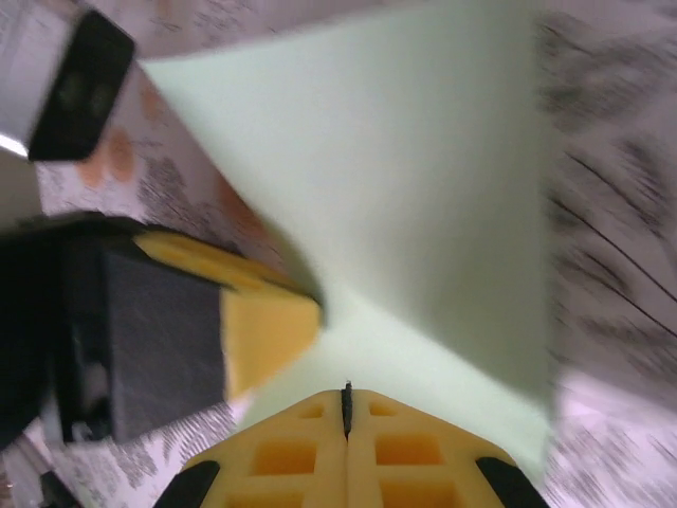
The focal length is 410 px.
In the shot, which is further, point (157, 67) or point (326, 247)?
point (157, 67)

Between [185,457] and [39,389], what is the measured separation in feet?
0.469

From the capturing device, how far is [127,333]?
11.2 cm

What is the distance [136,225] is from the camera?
0.462 ft

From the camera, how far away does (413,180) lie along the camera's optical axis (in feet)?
0.381

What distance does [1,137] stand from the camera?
0.098m

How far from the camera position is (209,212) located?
0.178 metres

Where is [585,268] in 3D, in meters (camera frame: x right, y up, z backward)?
(0.056, -0.003, -0.093)

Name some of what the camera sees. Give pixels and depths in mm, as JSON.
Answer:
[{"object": "paper", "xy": [423, 191], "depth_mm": 115}]

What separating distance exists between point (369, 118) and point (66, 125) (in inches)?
3.29

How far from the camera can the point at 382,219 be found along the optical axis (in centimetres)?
12.5

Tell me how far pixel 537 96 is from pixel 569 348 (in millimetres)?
60

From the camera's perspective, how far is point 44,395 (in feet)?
0.384

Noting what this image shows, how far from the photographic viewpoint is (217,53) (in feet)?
0.515

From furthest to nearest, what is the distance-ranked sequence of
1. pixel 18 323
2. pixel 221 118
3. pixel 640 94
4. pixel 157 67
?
pixel 157 67 → pixel 221 118 → pixel 18 323 → pixel 640 94

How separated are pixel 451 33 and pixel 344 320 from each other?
0.091 metres

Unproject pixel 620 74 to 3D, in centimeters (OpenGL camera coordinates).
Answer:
(5.7, 3.7, -8.3)

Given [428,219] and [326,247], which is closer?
[428,219]
